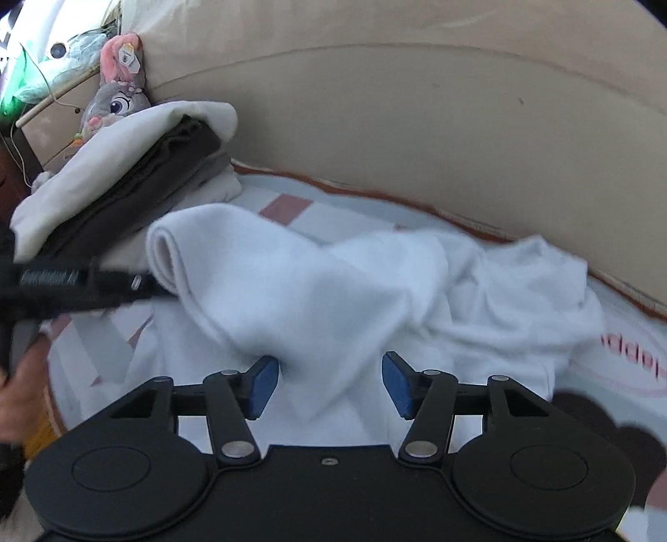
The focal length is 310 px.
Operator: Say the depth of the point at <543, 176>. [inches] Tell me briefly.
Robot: 10.7 inches or so.
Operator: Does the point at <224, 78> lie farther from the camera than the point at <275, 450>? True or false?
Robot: True.
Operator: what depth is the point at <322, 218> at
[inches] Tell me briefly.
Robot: It's roughly 17.1 inches from the lens.
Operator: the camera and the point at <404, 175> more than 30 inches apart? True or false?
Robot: False.
